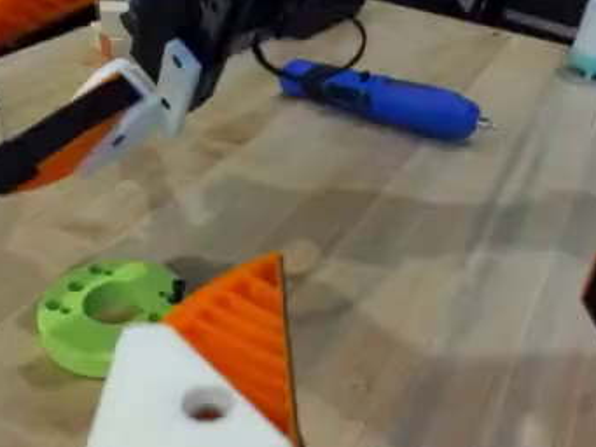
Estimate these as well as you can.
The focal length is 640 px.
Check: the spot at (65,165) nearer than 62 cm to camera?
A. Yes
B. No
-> A
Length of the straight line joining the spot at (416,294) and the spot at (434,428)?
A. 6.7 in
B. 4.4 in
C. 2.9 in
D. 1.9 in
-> B
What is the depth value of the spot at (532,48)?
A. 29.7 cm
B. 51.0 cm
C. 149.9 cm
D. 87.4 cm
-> D
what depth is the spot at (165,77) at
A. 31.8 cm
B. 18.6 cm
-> A
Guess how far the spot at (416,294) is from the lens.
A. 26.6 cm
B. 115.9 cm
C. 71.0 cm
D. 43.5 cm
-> D
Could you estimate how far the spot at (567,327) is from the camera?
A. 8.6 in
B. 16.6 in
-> B
